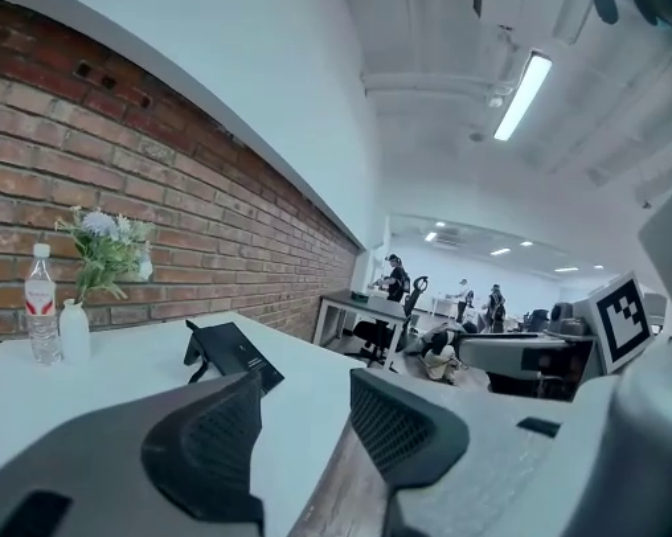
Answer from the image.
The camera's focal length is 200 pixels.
distance camera the spot at (466,135)
Report lengths in metres.

2.20 m.

The spot at (265,232) closer than 2.1 m to the lens?

Yes.

How far from the camera would you say the spot at (439,290) is in metres?

4.52 m.

From where the camera is, is the spot at (443,171) the more distant one compared to the spot at (451,360)?

Yes.

Kindly provide the distance between the spot at (443,171) and the spot at (367,357). Report lengths in metres.

2.91 m.

Estimate depth: the spot at (367,357). Report lengths in metres.

2.29 m.

Depth of the spot at (299,238) from the viewer in metres?

1.30 m.

